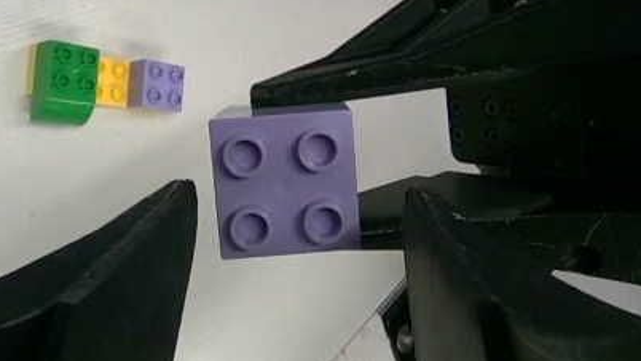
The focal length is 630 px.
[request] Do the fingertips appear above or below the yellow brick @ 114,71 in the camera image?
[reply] The fingertips appear below the yellow brick @ 114,71 in the camera image.
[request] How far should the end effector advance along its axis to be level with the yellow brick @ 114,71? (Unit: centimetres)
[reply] Close to 20.3 cm.
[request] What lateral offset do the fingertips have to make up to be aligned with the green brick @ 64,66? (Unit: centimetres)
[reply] Approximately 14.5 cm to the left.
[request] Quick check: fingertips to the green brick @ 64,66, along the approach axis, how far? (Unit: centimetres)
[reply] Close to 17.6 cm.
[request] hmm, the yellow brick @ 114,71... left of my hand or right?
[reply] left
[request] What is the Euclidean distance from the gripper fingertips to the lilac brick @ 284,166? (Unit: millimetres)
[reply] 8 mm, roughly.
